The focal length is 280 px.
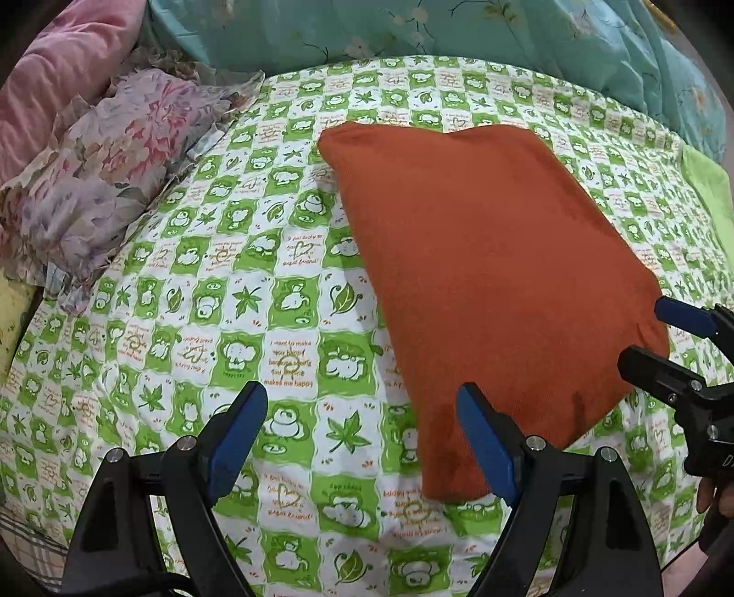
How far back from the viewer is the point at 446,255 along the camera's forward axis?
16.6cm

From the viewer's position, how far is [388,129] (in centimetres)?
23.4

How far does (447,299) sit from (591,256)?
0.134m

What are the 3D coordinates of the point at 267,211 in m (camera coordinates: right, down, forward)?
(-0.090, -0.094, 0.250)

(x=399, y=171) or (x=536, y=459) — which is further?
(x=399, y=171)

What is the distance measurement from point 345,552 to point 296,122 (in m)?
0.427

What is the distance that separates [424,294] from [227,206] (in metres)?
0.225

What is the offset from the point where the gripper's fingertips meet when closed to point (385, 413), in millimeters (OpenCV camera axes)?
(15, 28, 35)

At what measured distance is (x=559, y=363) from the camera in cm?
13.1

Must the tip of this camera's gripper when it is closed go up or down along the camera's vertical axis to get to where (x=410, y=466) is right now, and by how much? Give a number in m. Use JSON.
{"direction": "down", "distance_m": 0.059}

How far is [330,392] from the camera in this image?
0.571ft

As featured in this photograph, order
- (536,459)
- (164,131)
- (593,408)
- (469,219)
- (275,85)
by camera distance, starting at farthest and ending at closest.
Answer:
(275,85) → (164,131) → (469,219) → (593,408) → (536,459)

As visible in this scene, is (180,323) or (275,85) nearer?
(180,323)

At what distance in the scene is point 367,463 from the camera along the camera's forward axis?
0.150m

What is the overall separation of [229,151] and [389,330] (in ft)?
1.036

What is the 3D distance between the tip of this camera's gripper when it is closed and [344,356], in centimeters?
5.5

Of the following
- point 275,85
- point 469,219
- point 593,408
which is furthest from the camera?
point 275,85

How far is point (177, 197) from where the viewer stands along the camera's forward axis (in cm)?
27.7

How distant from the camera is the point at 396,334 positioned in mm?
155

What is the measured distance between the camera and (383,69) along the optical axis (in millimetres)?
297

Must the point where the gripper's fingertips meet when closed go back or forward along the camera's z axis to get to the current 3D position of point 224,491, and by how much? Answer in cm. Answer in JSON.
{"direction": "back", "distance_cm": 6.4}

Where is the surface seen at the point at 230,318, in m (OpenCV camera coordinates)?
(-0.101, 0.007, 0.204)

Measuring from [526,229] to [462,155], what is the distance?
0.097 metres

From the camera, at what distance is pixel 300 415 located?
6.58 inches

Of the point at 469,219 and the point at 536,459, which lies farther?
the point at 469,219

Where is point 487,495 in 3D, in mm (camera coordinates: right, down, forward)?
(78, 115, 135)

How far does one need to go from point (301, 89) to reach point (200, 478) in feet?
1.462
